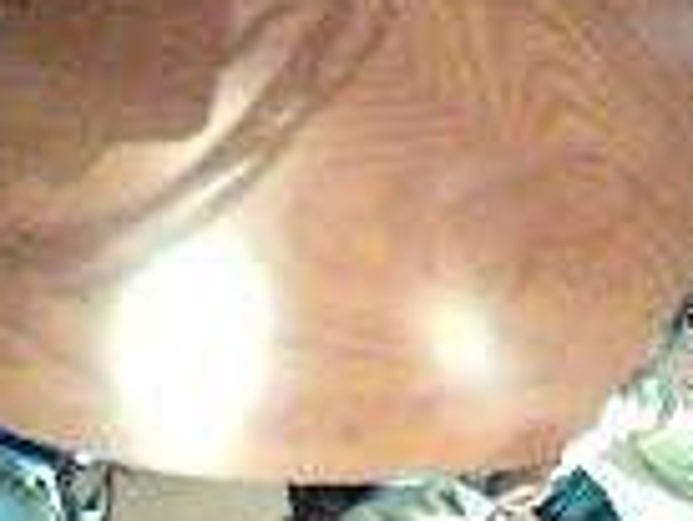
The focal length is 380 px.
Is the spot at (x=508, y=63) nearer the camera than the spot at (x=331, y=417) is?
Yes.
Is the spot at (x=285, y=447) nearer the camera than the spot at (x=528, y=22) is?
No.
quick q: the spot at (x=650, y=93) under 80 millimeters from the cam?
No.
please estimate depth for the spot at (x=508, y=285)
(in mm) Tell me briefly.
The depth of the spot at (x=508, y=285) is 194 millimeters.
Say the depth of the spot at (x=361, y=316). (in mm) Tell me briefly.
The z-distance from the camera to the spot at (x=361, y=316) is 180 millimeters.
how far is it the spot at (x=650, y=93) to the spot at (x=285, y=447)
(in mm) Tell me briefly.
distance from the spot at (x=650, y=93) to the spot at (x=285, y=447) is roughly 291 millimeters
